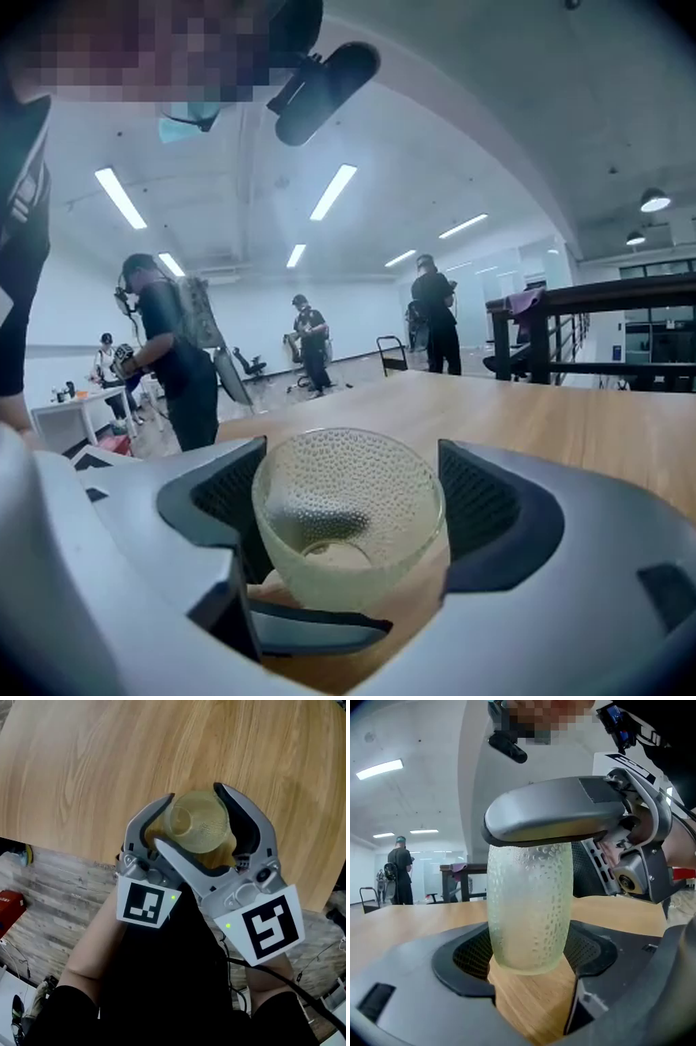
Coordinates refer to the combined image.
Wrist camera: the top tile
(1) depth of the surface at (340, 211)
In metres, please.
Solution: Maybe 3.844 m.
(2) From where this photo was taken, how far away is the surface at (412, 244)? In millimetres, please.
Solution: Estimated at 5635 mm.
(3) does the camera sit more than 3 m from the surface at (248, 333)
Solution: yes
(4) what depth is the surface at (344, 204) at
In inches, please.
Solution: 143.0 in or so.
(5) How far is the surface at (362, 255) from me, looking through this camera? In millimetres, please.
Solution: 6012 mm.
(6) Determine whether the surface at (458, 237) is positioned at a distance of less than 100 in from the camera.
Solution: no
